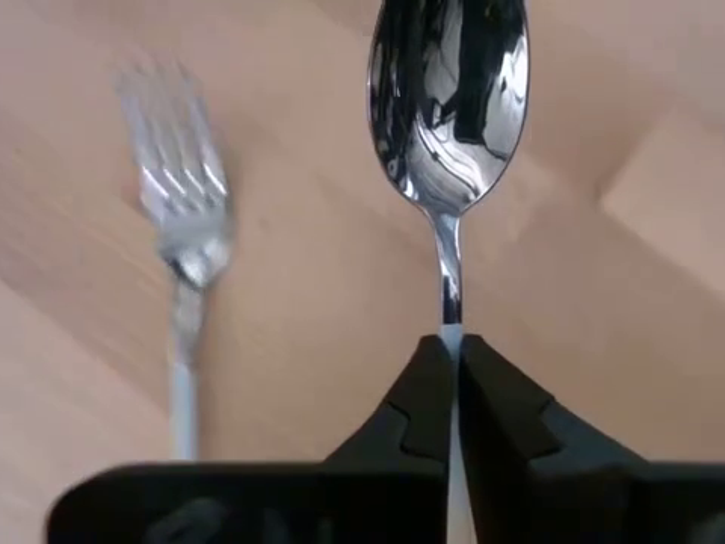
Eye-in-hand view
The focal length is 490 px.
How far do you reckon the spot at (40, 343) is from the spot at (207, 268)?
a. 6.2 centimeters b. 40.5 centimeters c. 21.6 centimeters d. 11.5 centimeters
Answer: a. 6.2 centimeters
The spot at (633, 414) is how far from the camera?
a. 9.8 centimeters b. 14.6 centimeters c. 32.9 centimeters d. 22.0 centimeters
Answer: b. 14.6 centimeters
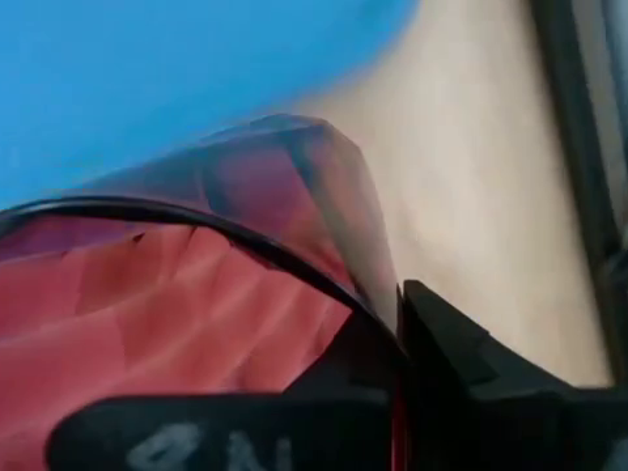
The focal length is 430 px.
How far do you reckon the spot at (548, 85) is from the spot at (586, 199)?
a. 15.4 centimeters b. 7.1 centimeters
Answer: b. 7.1 centimeters
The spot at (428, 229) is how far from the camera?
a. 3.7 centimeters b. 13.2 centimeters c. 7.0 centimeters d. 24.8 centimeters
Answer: d. 24.8 centimeters
